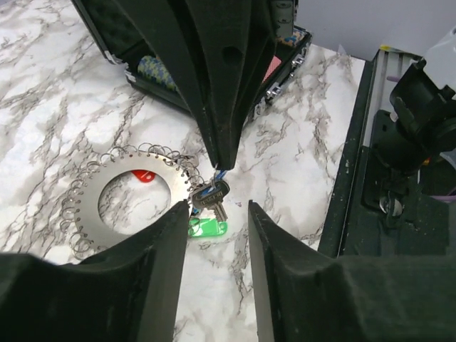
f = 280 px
If the jaws kept going straight ahead, would they pass within 2.7 centimeters of the bare silver key near <208, 197>?
A. No
B. Yes
Answer: B
How far does the green key tag near <200, 227> sit from the gripper fingertips?
A. 6 centimeters
B. 11 centimeters
C. 19 centimeters
D. 32 centimeters
Answer: C
